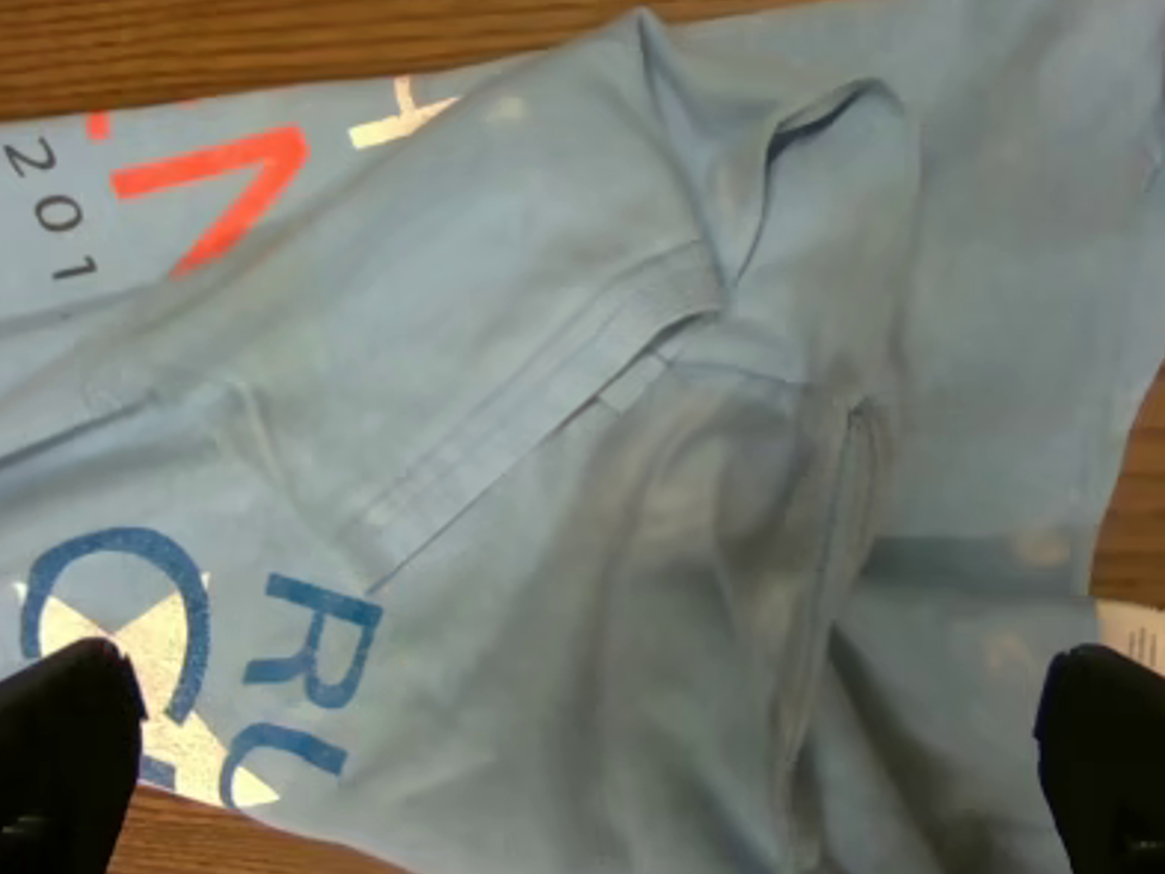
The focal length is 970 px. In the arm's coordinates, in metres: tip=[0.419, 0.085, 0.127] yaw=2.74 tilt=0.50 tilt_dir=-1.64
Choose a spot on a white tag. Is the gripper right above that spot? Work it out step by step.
White tag: pixel (1160, 638)
Going straight down, the gripper lands at: (689, 513)
Offset right in the image ≈ 0.102 m
Offset up in the image ≈ -0.024 m
Image right, in the arm's axes = (cos(yaw), sin(yaw)) = (cos(2.74), sin(2.74)) = (-0.920, 0.391)
Image up, in the arm's axes = (-sin(yaw), cos(yaw)) = (-0.391, -0.920)
Move = offset right * image right + offset up * image up = 0.102 * (-0.920, 0.391) + (-0.024) * (-0.391, -0.920) = (-0.084, 0.062) m
Target = tip + move = (0.419, 0.085) + (-0.084, 0.062) = (0.335, 0.147) m
Distance to move = sqrt((-0.084)^2 + 0.062^2) = 0.104 m
Lined up (within 0.02 m)? 0.104 >= 0.02, so no
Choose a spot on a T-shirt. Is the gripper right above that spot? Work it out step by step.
T-shirt: pixel (532, 395)
Going straight down, the gripper lands at: (689, 513)
Offset right in the image ≈ -0.038 m
Offset up in the image ≈ 0.027 m
Image right, in the arm's axes = (cos(yaw), sin(yaw)) = (cos(2.74), sin(2.74)) = (-0.920, 0.391)
Image up, in the arm's axes = (-sin(yaw), cos(yaw)) = (-0.391, -0.920)
Move = offset right * image right + offset up * image up = -0.038 * (-0.920, 0.391) + 0.027 * (-0.391, -0.920) = (0.024, -0.040) m
Target = tip + move = (0.419, 0.085) + (0.024, -0.040) = (0.443, 0.045) m
Distance to move = sqrt(0.024^2 + (-0.040)^2) = 0.047 m
Lined up (within 0.02 m)? 0.047 >= 0.02, so no
